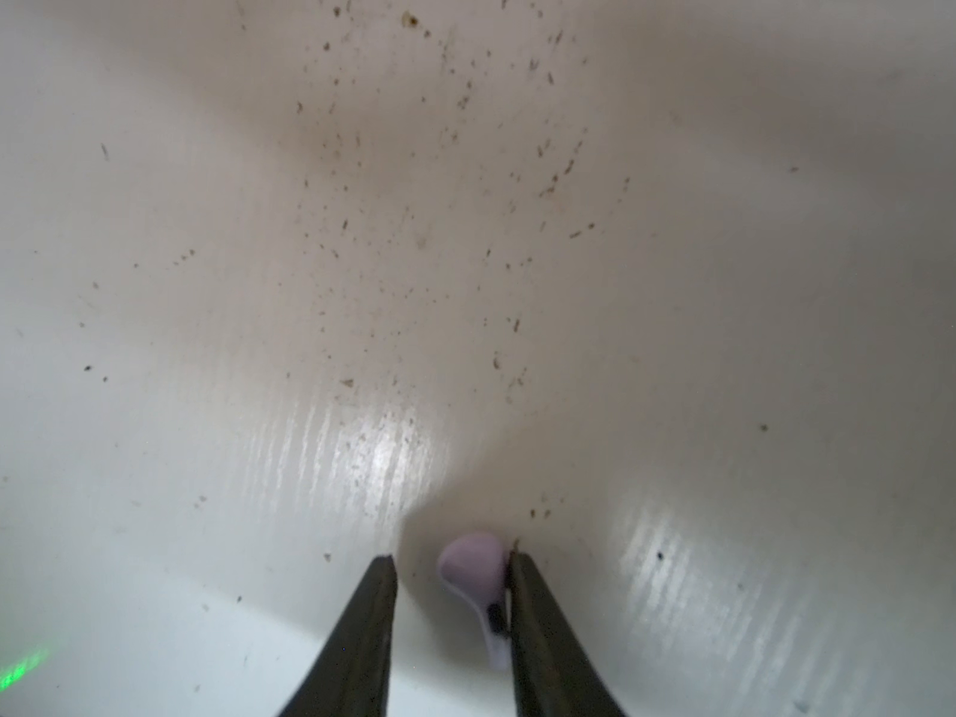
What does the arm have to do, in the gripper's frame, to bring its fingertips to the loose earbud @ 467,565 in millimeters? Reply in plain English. Using the gripper's own axes, the move from the fingertips to the loose earbud @ 467,565 is 5 mm to the right, 3 mm up and 1 mm forward.
